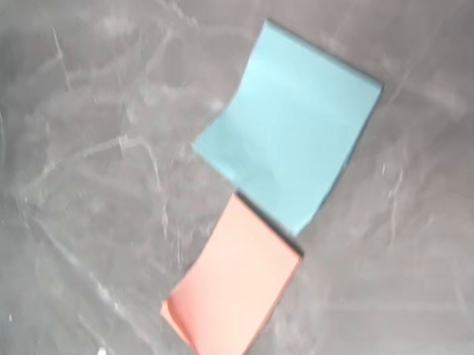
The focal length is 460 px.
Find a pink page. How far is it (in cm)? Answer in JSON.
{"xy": [219, 306], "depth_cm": 26.0}
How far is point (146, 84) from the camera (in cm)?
29.6
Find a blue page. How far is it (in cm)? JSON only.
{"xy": [282, 138], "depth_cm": 23.5}
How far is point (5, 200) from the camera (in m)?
0.392
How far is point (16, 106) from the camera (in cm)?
38.5
